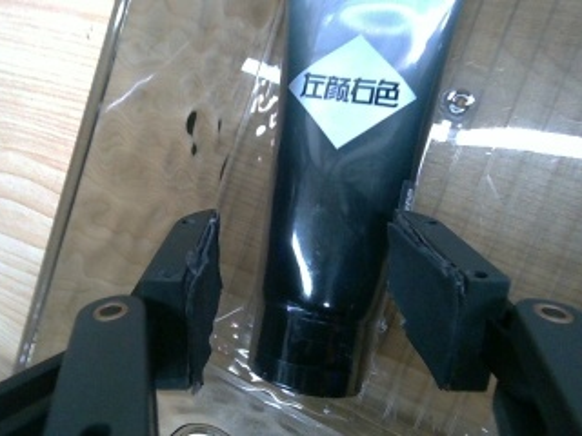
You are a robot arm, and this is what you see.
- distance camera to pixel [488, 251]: 0.135 m
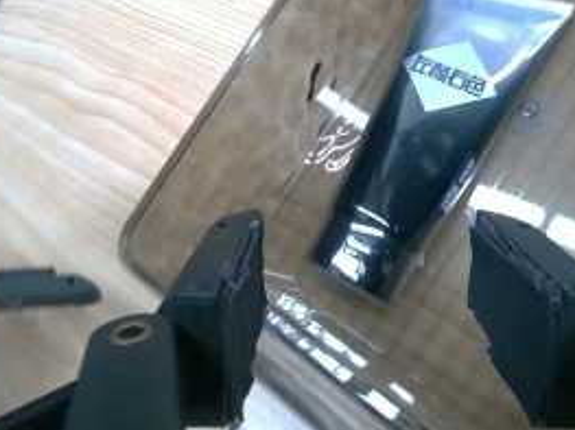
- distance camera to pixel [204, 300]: 0.070 m
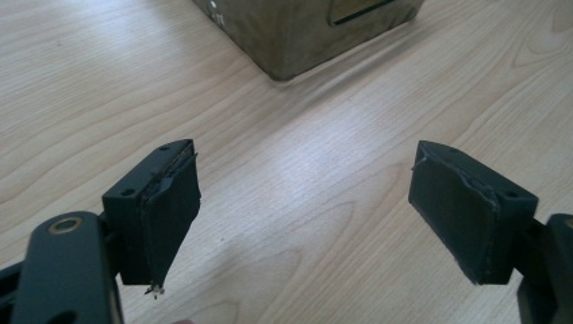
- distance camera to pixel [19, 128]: 0.165 m
